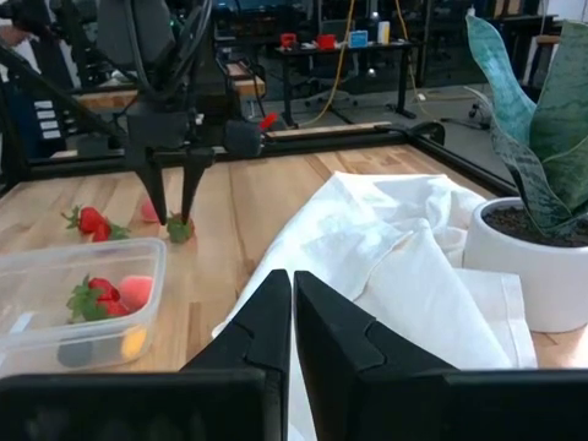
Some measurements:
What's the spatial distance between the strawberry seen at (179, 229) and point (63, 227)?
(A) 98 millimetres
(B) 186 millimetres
(B) 186 millimetres
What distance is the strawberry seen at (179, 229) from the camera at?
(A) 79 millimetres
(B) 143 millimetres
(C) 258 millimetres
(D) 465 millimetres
(D) 465 millimetres
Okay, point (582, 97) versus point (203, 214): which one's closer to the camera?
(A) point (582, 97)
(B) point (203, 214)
(A) point (582, 97)
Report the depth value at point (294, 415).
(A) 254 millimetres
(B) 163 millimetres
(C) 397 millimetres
(A) 254 millimetres
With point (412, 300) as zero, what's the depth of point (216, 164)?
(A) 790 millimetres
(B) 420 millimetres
(B) 420 millimetres
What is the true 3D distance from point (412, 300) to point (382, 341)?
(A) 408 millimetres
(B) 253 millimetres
(B) 253 millimetres
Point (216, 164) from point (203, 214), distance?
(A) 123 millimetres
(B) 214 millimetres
(B) 214 millimetres
